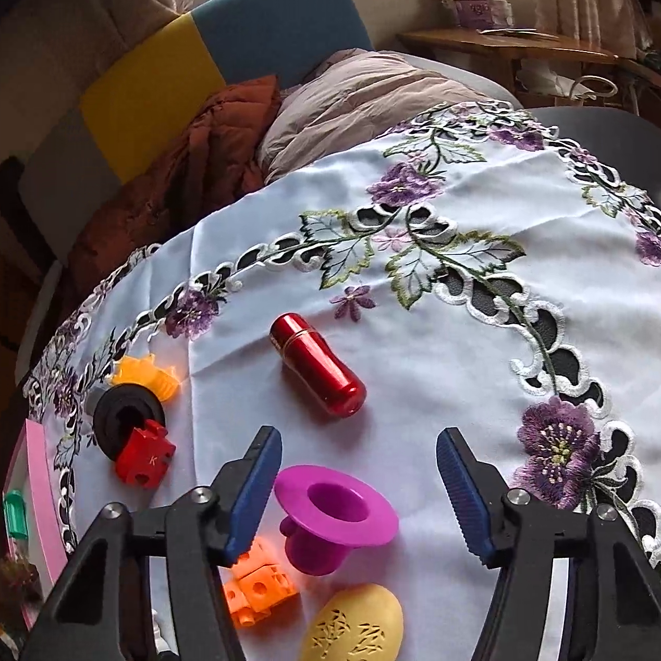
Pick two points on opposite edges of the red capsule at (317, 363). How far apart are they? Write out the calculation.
Physical size: about 2.2 cm
Edge pixels: (301, 378), (332, 351)
Size in pixels = sqrt((332 - 301)^2 + (378 - 351)^2) = 41 px
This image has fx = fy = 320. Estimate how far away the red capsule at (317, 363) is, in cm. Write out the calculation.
Depth = focal length * physical size / size in pixels = 320 * 2.2 / 41 = 17.2 cm
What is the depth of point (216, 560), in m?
0.059
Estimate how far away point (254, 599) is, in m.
0.114
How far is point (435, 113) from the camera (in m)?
0.314
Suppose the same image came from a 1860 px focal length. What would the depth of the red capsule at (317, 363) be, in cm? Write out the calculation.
Depth = focal length * physical size / size in pixels = 1860 * 2.2 / 41 = 99.8 cm
